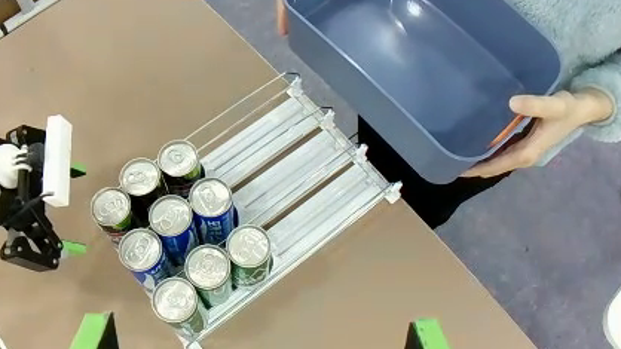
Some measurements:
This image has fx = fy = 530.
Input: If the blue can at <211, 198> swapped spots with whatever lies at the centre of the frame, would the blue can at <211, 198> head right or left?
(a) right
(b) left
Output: (a) right
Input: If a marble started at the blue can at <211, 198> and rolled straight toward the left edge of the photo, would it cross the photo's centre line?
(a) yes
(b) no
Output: (b) no
